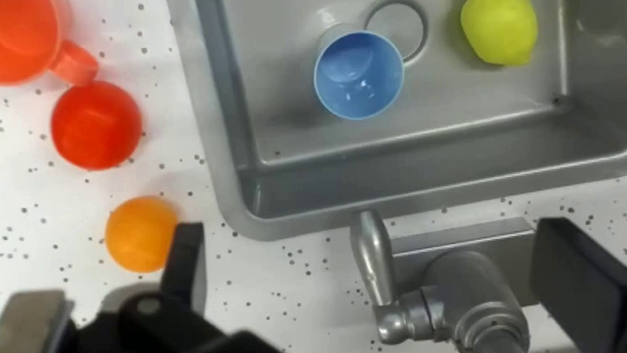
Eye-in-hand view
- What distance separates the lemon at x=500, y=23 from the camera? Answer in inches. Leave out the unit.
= 14.1
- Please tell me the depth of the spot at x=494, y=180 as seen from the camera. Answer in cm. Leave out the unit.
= 35.2
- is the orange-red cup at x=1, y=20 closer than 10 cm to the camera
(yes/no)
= no
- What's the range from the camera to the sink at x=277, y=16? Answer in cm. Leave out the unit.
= 37.2
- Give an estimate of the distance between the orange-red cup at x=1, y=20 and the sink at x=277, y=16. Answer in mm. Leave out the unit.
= 157
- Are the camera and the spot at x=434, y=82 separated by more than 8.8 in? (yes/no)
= yes
